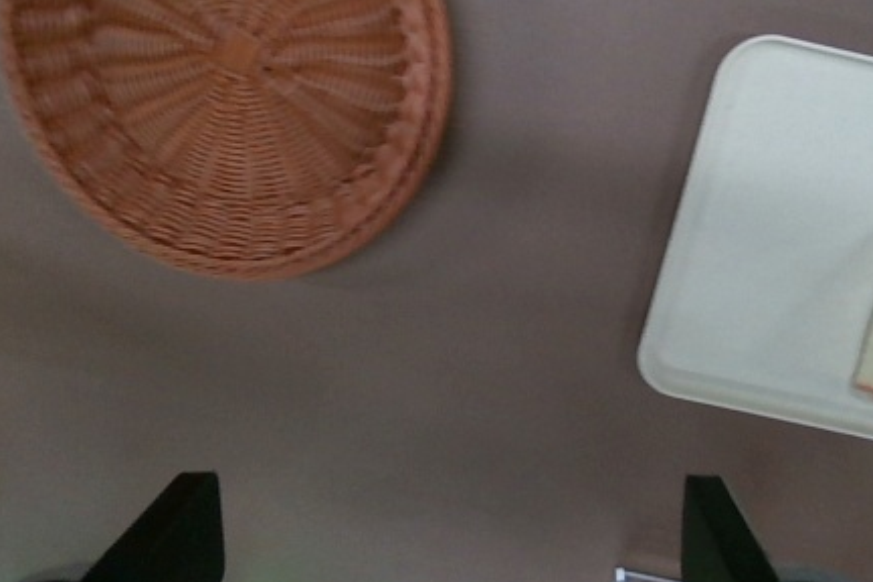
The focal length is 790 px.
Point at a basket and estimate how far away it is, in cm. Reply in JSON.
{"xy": [221, 3], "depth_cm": 52.1}
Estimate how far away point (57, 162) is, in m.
0.518
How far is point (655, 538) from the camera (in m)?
0.635
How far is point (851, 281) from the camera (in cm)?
55.7
